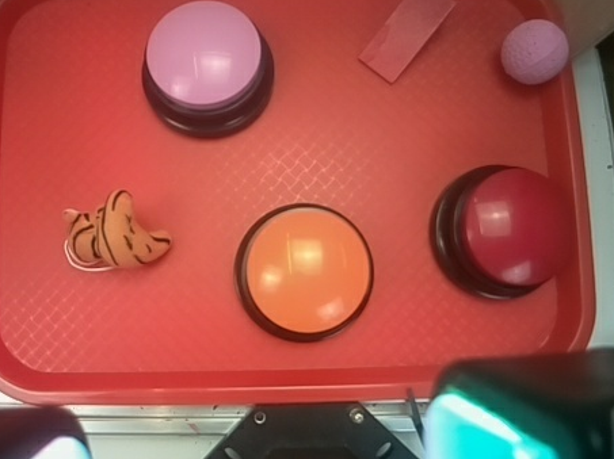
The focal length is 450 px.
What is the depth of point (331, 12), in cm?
31.0
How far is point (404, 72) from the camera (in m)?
0.307
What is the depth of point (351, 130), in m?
0.304
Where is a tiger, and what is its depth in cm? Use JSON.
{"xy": [118, 233], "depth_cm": 24.9}
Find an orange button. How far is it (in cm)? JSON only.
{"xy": [305, 272], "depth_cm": 25.8}
